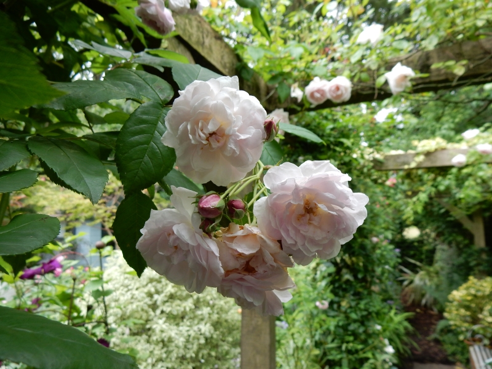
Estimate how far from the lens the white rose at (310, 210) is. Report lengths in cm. The camera is 26.4 cm from the white rose at (310, 210).
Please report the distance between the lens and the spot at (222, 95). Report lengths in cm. 26.7 cm, roughly.
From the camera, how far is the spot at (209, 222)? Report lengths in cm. The depth is 25.7 cm.
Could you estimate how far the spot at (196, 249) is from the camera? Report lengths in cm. Looks like 25.6 cm.
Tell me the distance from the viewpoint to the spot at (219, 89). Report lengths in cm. 27.5 cm, roughly.
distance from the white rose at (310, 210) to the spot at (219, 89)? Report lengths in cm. approx 10.4 cm
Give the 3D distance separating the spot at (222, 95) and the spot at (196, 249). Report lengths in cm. Close to 10.5 cm.
